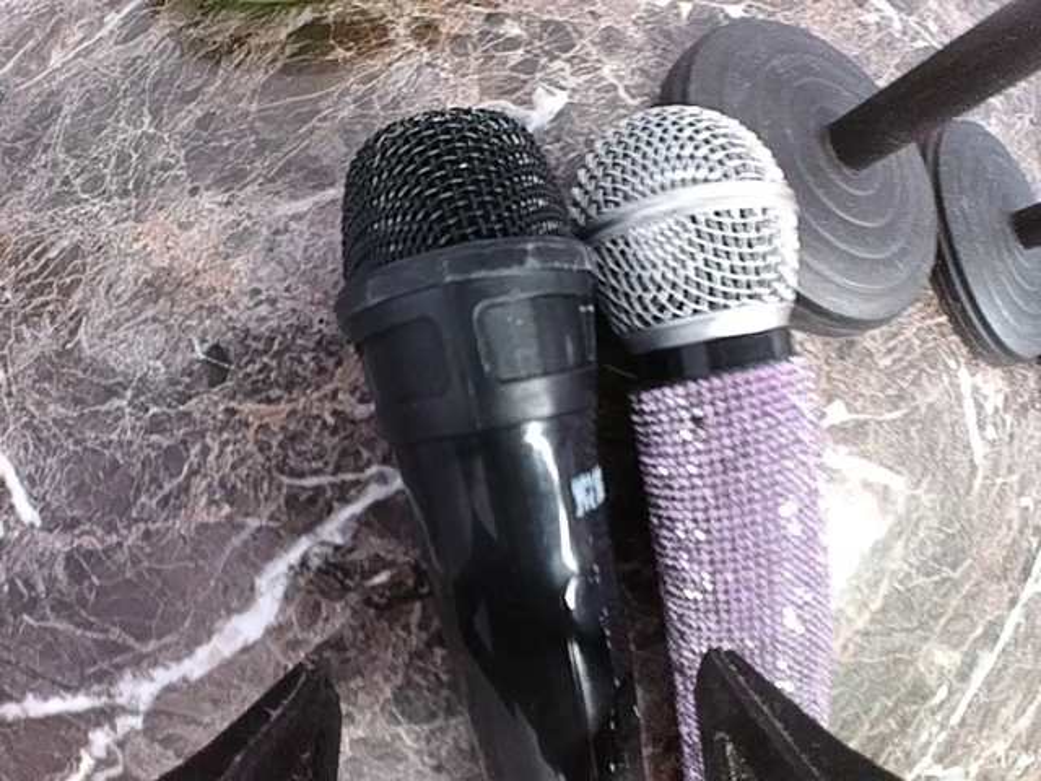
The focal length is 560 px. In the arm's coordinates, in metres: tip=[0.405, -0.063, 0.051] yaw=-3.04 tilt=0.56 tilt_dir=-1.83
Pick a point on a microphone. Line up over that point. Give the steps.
Microphone: pixel (685, 210)
Where the gripper would land: (520, 689)
Error right in the image ≈ 0.030 m
Error up in the image ≈ 0.086 m
Image right, in the arm's axes = (cos(yaw), sin(yaw)) = (cos(-3.04), sin(-3.04)) = (-0.995, -0.101)
Image up, in the arm's axes = (-sin(yaw), cos(yaw)) = (0.101, -0.995)
Move = error right * image right + error up * image up = 0.030 * (-0.995, -0.101) + 0.086 * (0.101, -0.995) = (-0.021, -0.089) m
Goal = tip + move = (0.405, -0.063) + (-0.021, -0.089) = (0.384, -0.152) m
Distance to move = sqrt((-0.021)^2 + (-0.089)^2) = 0.091 m
Already lined up (within 0.02 m)? 0.091 >= 0.02, so no
